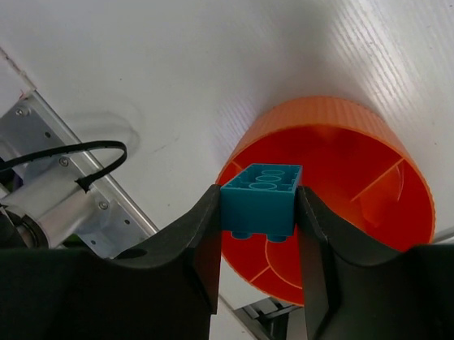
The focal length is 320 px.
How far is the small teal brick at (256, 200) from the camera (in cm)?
13.6
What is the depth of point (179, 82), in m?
0.284
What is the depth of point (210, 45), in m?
0.268
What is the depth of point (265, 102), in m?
0.280
